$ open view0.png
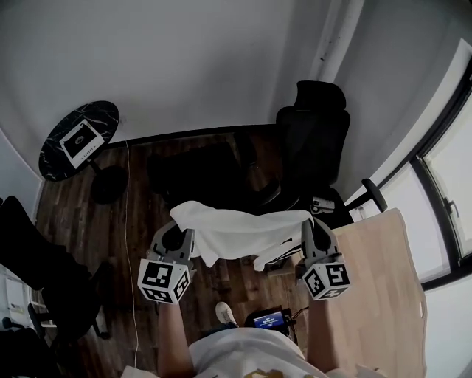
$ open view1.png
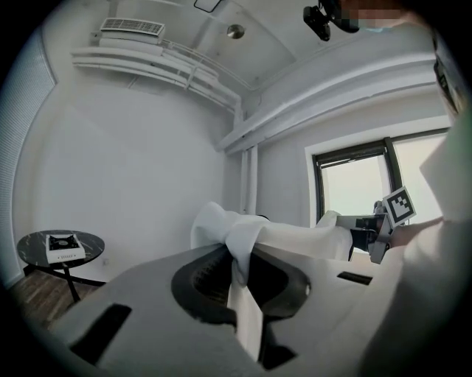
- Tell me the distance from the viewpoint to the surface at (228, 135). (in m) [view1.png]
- About 1.45m.
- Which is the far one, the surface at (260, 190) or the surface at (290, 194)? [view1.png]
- The surface at (260, 190).
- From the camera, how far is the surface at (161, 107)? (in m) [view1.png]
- About 1.27m.
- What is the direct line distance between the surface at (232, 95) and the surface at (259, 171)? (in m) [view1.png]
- About 1.29m.
